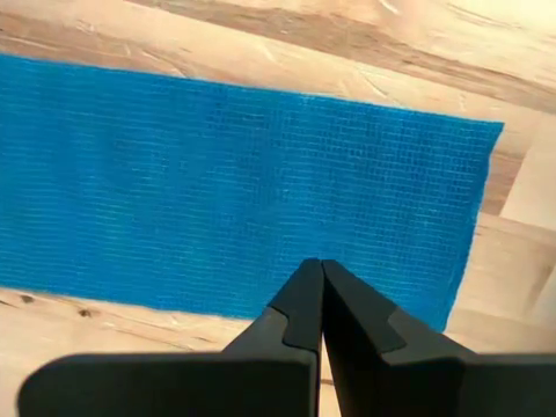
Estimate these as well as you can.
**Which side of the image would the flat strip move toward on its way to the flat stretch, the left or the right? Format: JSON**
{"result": "left"}

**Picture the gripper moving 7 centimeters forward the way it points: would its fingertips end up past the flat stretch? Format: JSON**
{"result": true}

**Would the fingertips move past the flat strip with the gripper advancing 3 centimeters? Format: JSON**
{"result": false}

